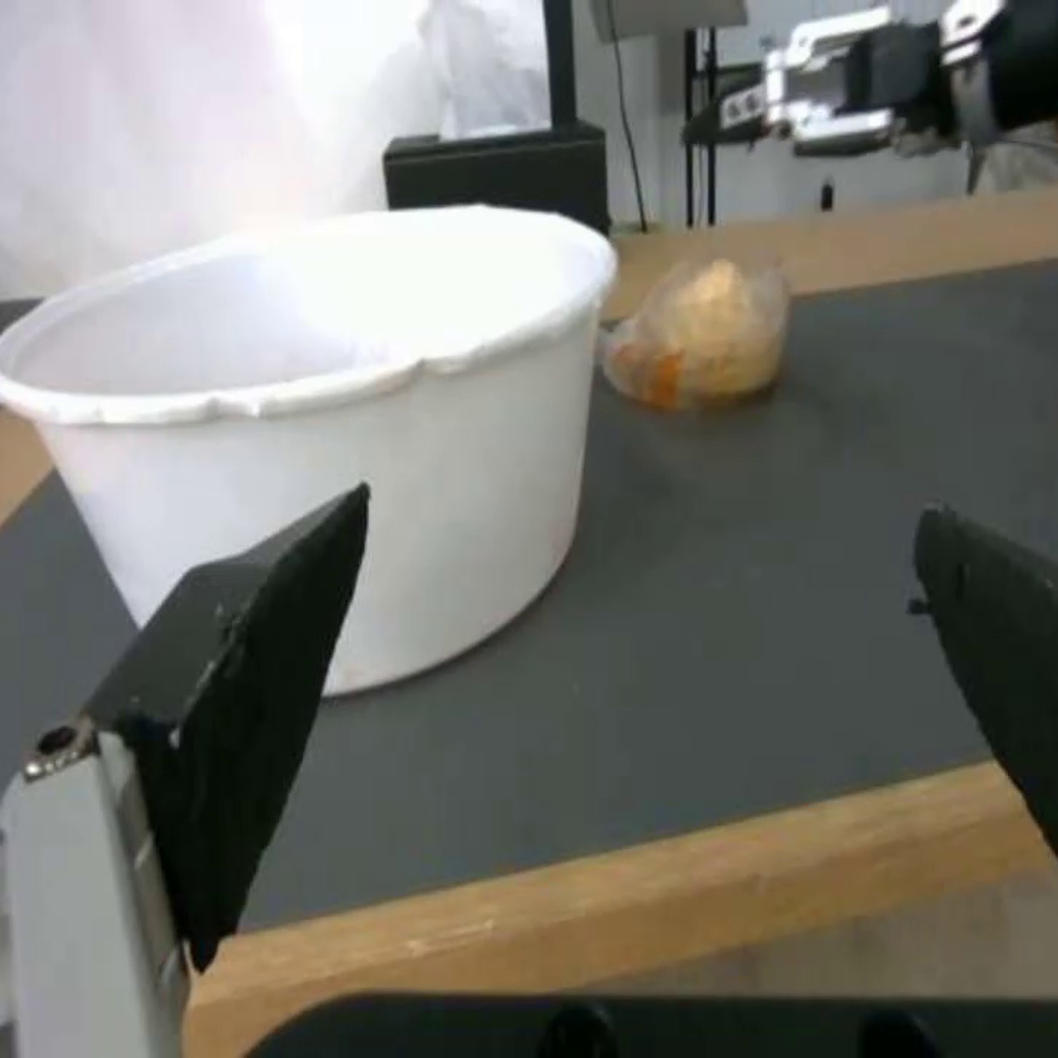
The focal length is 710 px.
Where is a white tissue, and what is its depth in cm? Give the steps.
Pixel: (484, 46)
Edge pixels: (436, 70), (545, 61)
Span in pixels = √((545 − 436)² + (70 − 61)²) = 109 px
Physical span ≈ 10.1 cm
Distance = focal length × physical span / span in pixels = 710 × 10.1 / 109 = 65.8 cm
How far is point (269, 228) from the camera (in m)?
0.737
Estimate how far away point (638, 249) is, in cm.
72.7
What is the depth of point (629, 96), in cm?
287.6
